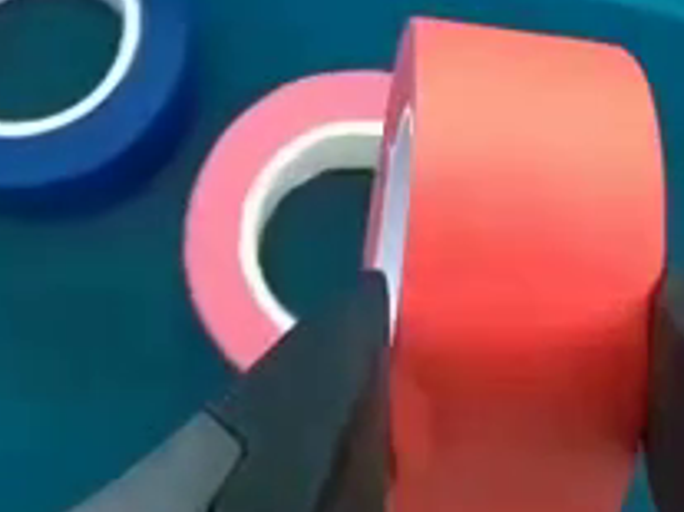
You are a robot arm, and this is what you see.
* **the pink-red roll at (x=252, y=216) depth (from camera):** 189 mm
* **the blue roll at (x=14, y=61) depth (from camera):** 217 mm
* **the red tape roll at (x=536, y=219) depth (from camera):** 96 mm
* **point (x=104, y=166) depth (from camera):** 194 mm
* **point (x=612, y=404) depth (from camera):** 98 mm
